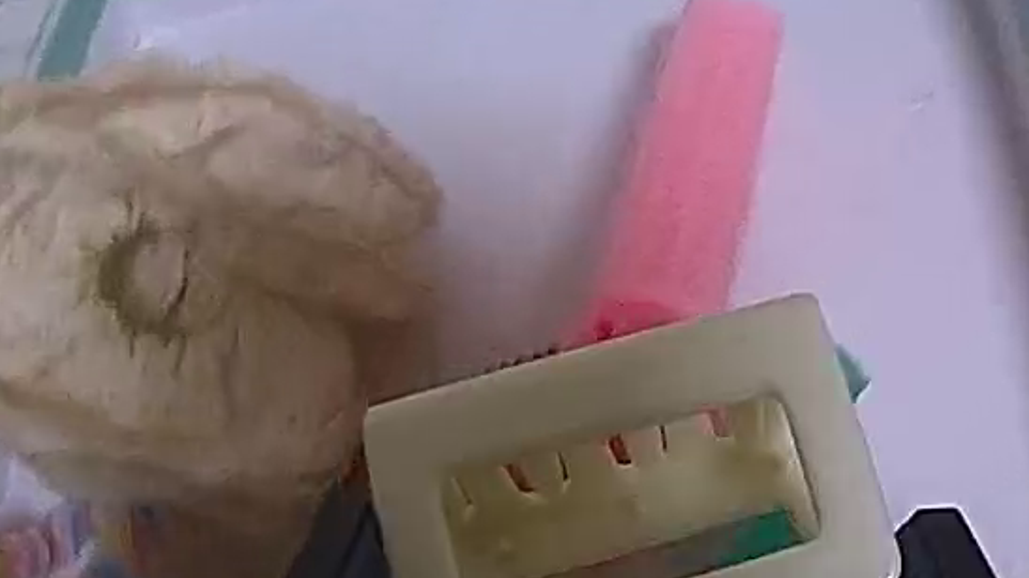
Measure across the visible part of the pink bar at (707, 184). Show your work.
True size ≈ 2.5 cm
Endpoints: (622, 158), (755, 199)
Size in pixels = √((755 − 622)² + (199 − 158)²) = 139 px
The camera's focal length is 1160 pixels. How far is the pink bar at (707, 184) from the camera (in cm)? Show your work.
Distance = focal length × true size / size in pixels = 1160 × 2.5 / 139 = 20.9 cm
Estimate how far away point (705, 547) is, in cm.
11.3
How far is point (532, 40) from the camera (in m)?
0.272
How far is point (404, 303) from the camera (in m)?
0.207
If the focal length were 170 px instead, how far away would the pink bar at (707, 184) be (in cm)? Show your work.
Distance = focal length × true size / size in pixels = 170 × 2.5 / 139 = 3.1 cm
